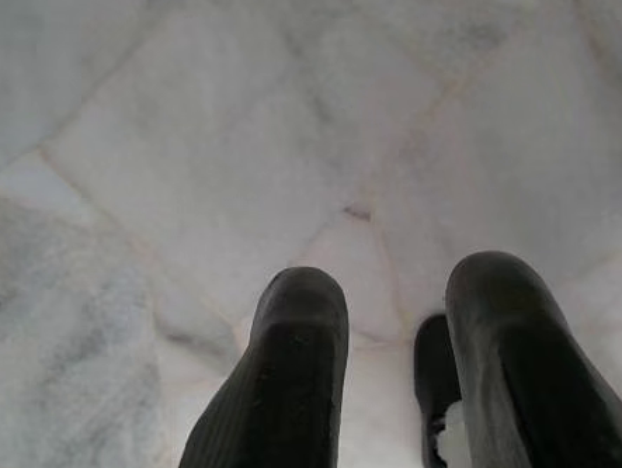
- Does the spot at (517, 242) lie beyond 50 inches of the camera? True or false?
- False
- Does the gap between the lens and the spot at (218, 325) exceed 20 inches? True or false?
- True
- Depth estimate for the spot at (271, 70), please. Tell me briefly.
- Somewhere near 28.0 inches.
